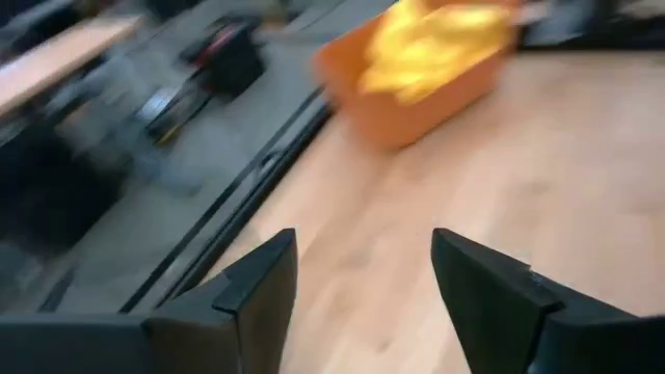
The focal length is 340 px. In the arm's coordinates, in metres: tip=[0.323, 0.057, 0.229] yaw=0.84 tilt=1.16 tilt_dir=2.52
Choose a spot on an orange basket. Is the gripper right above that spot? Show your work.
Orange basket: at (358, 99)
Spot straight below the gripper: below the picture
Offset right in the picture ≈ -0.014 m
Offset up in the picture ≈ 0.331 m
Picture right, in the arm's axes = (cos(yaw), sin(yaw)) = (cos(0.84), sin(0.84)) = (0.667, 0.745)
Picture up, in the arm's axes = (-sin(yaw), cos(yaw)) = (-0.745, 0.667)
Move = offset right * picture right + offset up * picture up = -0.014 * (0.667, 0.745) + 0.331 * (-0.745, 0.667) = (-0.256, 0.210) m
New position = tip + move = (0.323, 0.057) + (-0.256, 0.210) = (0.067, 0.267) m
Distance to move = sqrt((-0.256)^2 + 0.210^2) = 0.331 m
Lined up (within 0.02 m)? 0.331 >= 0.02, so no
